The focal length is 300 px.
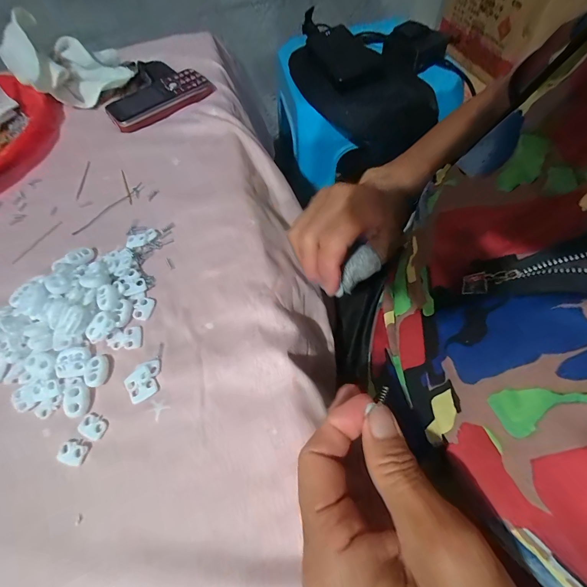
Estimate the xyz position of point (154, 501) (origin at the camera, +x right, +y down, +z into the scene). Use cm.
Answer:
(-8.1, 12.1, 17.7)

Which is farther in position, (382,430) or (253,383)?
(253,383)

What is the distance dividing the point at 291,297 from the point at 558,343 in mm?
168

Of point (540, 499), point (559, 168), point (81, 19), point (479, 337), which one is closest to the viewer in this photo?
point (540, 499)

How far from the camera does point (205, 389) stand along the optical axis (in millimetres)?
205

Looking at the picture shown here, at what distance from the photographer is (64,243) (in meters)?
0.278

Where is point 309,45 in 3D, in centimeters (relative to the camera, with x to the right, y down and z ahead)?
(2.9, -43.8, 53.7)

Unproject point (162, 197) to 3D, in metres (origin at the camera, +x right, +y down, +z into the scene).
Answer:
(-0.130, -0.095, 0.301)

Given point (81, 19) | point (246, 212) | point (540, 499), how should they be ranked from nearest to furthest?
point (540, 499) → point (246, 212) → point (81, 19)

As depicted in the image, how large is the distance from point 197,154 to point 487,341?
0.322 m

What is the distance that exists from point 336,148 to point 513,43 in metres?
0.397

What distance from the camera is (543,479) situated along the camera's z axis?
11.7cm

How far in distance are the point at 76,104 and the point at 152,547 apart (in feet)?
1.539

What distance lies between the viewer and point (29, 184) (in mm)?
318

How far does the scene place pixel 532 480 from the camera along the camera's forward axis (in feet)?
0.394

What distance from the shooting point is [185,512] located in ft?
0.569

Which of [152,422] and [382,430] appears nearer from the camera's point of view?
[382,430]

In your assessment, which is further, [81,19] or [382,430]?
[81,19]

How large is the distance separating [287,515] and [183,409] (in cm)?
8.9

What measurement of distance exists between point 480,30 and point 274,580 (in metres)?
0.926

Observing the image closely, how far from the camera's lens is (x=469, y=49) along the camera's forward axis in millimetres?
664

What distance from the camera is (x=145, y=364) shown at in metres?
0.216

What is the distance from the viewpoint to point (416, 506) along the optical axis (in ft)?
0.397
